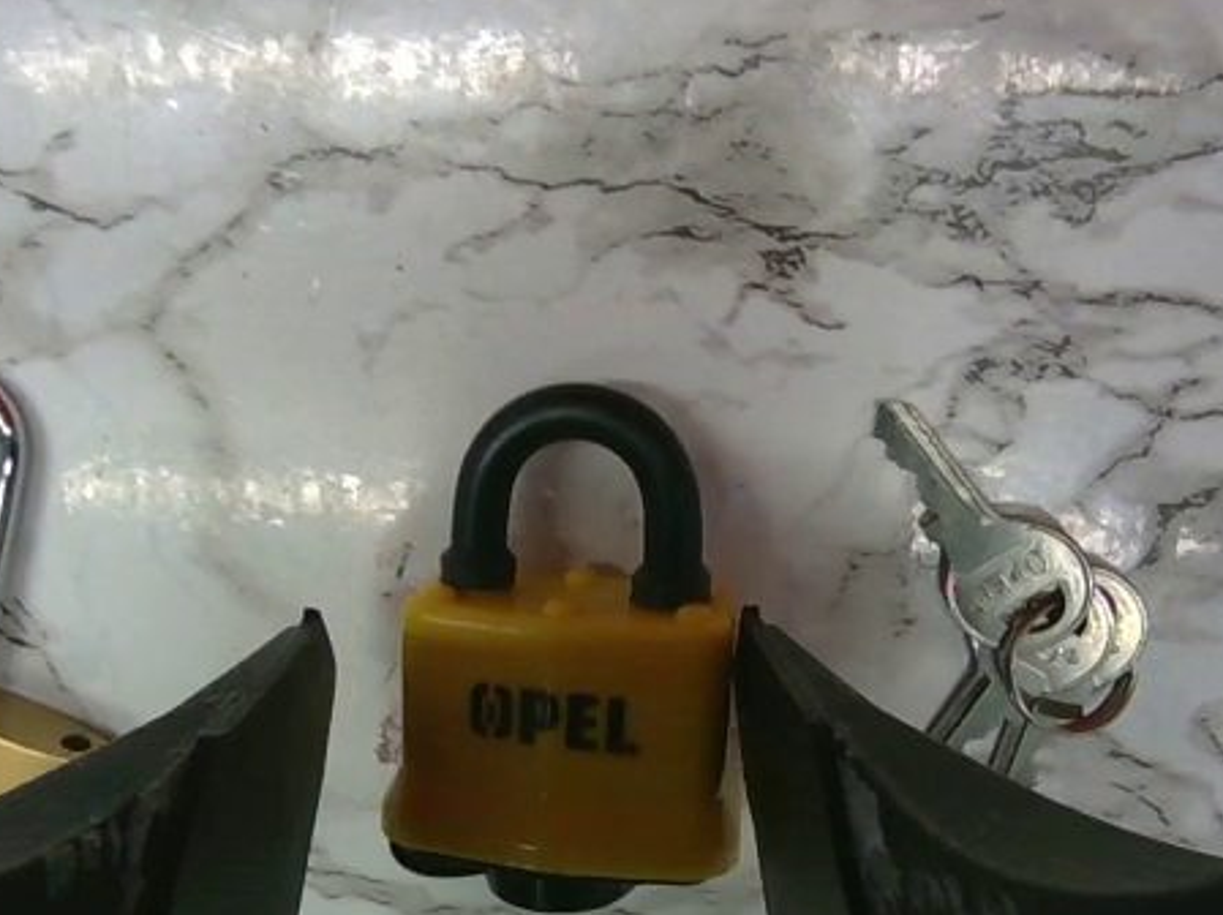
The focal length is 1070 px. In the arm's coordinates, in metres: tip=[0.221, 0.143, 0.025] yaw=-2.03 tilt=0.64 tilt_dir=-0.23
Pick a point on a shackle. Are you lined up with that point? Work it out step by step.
Shackle: pixel (573, 412)
Spot straight below the gripper: (532, 656)
Gap right in the picture: about 0.005 m
Gap up in the picture: about 0.034 m
Picture right, in the arm's axes = (cos(yaw), sin(yaw)) = (cos(-2.03), sin(-2.03)) = (-0.443, -0.896)
Picture up, in the arm's axes = (-sin(yaw), cos(yaw)) = (0.896, -0.443)
Move = gap right * picture right + gap up * picture up = 0.005 * (-0.443, -0.896) + 0.034 * (0.896, -0.443) = (0.028, -0.020) m
Goal = tip + move = (0.221, 0.143) + (0.028, -0.020) = (0.249, 0.123) m
Length of the move = sqrt(0.028^2 + (-0.020)^2) = 0.034 m
Lined up (within 0.02 m)? 0.034 >= 0.02, so no
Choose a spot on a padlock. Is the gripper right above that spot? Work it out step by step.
Padlock: pixel (565, 774)
Spot straight below the gripper: (532, 656)
Gap right in the picture: about 0.006 m
Gap up in the picture: about -0.013 m
Picture right, in the arm's axes = (cos(yaw), sin(yaw)) = (cos(-2.03), sin(-2.03)) = (-0.443, -0.896)
Picture up, in the arm's axes = (-sin(yaw), cos(yaw)) = (0.896, -0.443)
Move = gap right * picture right + gap up * picture up = 0.006 * (-0.443, -0.896) + (-0.013) * (0.896, -0.443) = (-0.014, 0.000) m
Goal = tip + move = (0.221, 0.143) + (-0.014, 0.000) = (0.207, 0.143) m
Length of the move = sqrt((-0.014)^2 + 0.000^2) = 0.014 m
Lined up (within 0.02 m)? 0.014 < 0.02, so yes
